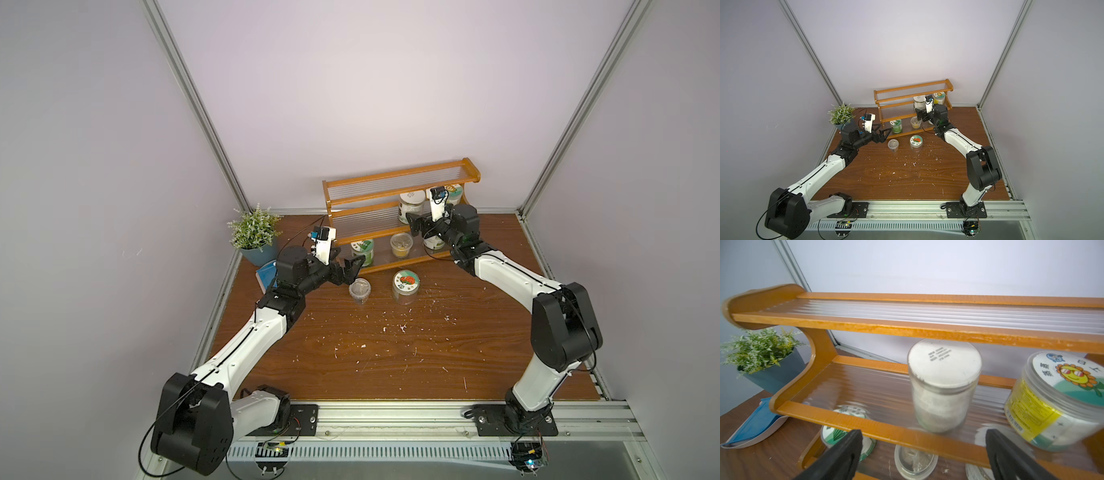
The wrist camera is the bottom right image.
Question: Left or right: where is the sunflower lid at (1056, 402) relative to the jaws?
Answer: For the sunflower lid at (1056, 402), it's right.

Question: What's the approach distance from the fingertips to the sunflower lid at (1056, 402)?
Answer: Close to 3.7 cm.

